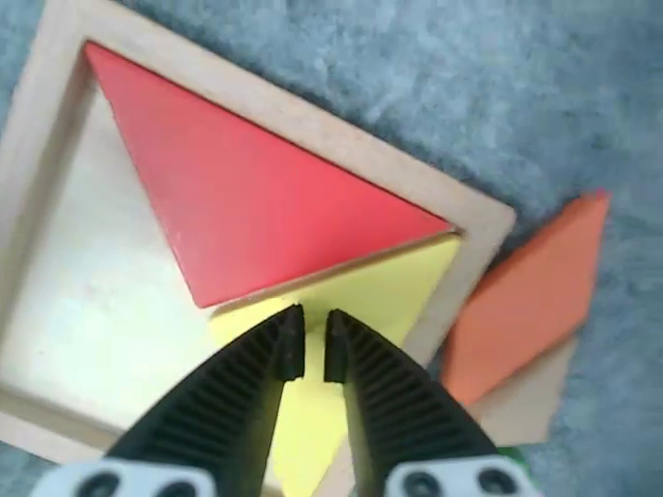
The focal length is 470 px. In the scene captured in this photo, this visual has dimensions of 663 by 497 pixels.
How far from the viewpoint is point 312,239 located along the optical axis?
11.7 centimetres

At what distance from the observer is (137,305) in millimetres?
129

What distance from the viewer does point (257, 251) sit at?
0.387 ft

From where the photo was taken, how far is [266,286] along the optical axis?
0.12 m

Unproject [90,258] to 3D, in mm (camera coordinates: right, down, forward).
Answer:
(-63, 4, 126)

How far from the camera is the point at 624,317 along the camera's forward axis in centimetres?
13.0

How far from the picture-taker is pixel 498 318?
4.90 inches

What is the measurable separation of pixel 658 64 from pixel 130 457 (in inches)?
5.54

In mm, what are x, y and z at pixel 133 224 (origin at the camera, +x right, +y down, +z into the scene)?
(-51, -5, 124)

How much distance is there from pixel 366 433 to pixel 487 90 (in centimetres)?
8.4

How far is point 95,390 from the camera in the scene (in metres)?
0.14

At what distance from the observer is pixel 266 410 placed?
9.3 cm

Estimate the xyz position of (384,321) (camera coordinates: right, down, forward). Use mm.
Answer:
(15, 21, 124)

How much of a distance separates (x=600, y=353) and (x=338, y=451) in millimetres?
79

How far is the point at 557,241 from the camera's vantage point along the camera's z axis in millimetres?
119

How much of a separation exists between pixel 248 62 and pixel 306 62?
14 mm

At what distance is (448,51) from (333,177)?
41mm

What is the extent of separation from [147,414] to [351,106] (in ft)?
0.27
